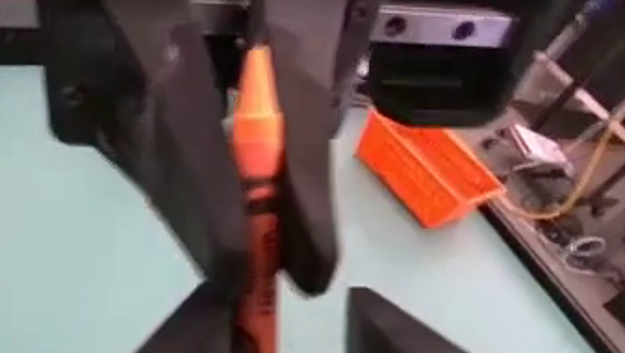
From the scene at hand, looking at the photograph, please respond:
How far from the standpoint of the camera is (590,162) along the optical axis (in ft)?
11.549

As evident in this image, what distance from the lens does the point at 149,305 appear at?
39.1cm

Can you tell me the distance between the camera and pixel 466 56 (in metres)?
0.196

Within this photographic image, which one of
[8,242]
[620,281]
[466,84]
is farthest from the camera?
[620,281]

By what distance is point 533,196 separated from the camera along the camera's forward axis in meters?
3.301

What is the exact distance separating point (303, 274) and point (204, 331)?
26 millimetres

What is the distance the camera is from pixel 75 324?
34.9cm

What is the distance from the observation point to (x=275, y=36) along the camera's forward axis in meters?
0.122

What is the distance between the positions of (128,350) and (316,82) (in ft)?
0.962

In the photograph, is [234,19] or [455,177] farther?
[455,177]

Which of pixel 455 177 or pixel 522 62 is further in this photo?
pixel 455 177

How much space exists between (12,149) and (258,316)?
15.14 inches

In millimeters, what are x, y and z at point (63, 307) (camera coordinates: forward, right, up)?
(353, -153, -80)

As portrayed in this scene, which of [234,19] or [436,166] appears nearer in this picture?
[234,19]

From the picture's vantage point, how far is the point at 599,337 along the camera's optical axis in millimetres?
684

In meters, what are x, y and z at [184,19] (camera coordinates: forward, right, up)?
(0.120, -0.026, 0.031)

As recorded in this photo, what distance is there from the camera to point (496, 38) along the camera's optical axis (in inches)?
7.27

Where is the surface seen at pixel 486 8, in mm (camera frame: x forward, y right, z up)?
(182, 49, 48)

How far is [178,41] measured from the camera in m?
0.117

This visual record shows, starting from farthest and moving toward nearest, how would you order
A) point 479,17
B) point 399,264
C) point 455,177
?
1. point 455,177
2. point 399,264
3. point 479,17

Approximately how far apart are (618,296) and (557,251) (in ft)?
1.025

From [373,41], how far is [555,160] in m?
3.536

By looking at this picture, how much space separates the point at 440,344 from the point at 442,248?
1.978 feet
